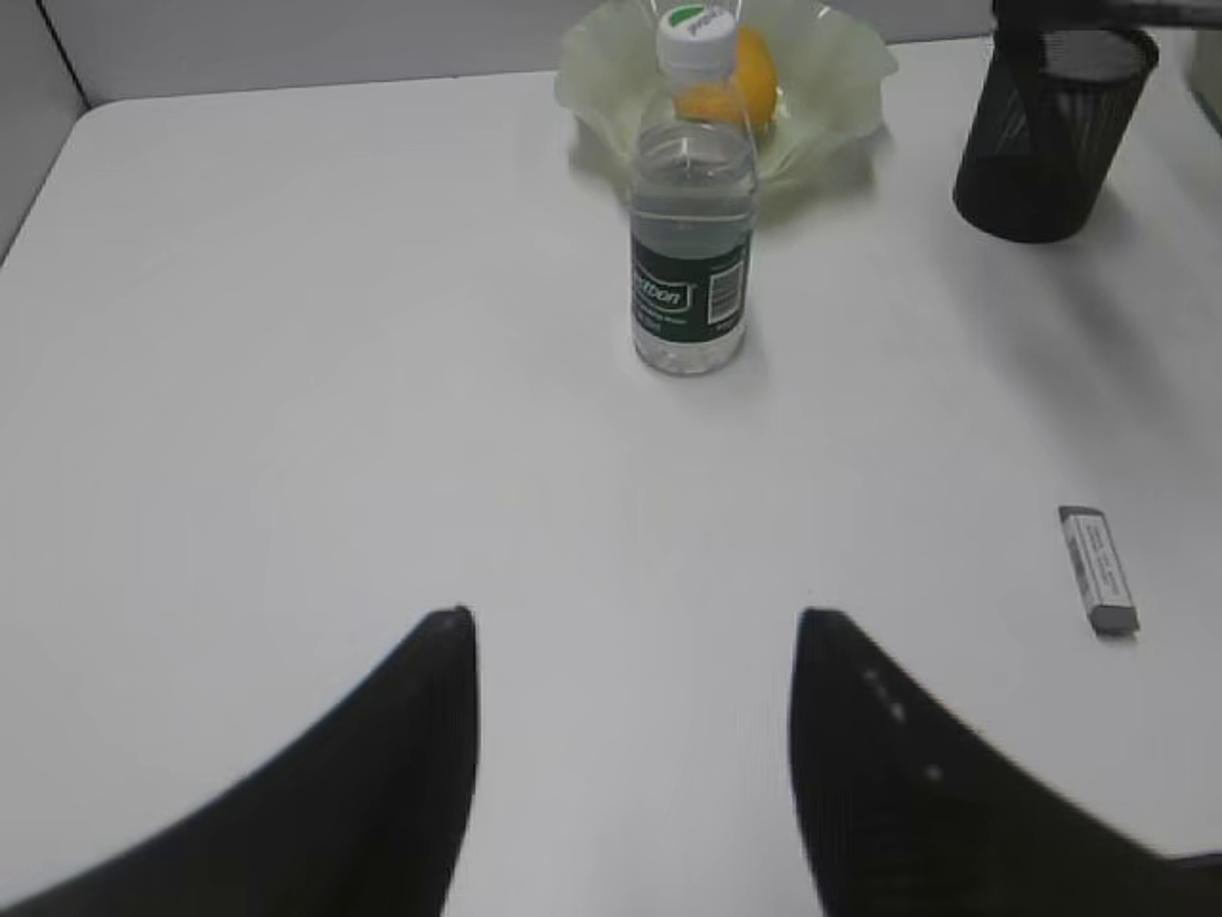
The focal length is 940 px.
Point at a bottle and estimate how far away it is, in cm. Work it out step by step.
Position in the image: (694, 157)
Endpoints: (631, 189), (757, 189)
Apparent size = 757 - 631 = 126 px
Actual size: about 5.5 cm
Depth = focal length * actual size / apparent size = 940 * 5.5 / 126 = 41.0 cm
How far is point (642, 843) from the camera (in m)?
0.33
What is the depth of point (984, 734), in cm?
35.5
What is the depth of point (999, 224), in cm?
54.7
